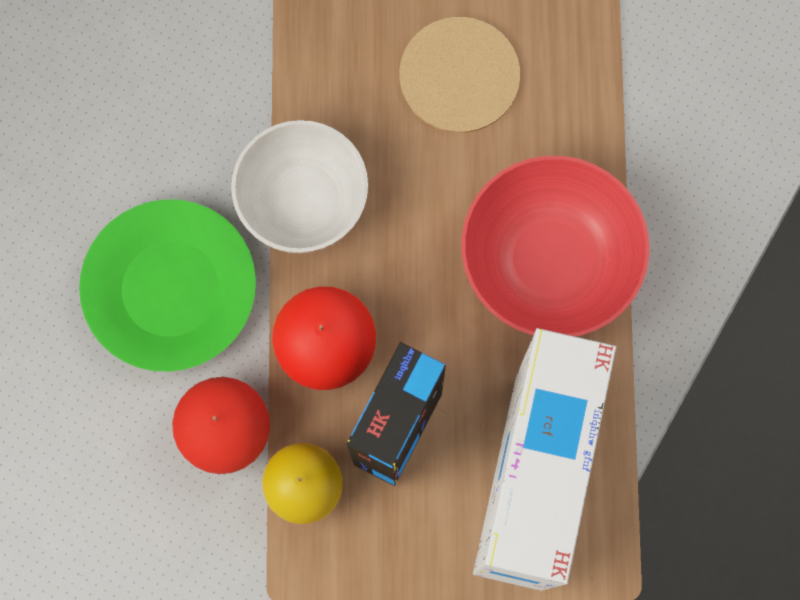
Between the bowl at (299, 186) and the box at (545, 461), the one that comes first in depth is the box.
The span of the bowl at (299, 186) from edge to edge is 4.3 inches.
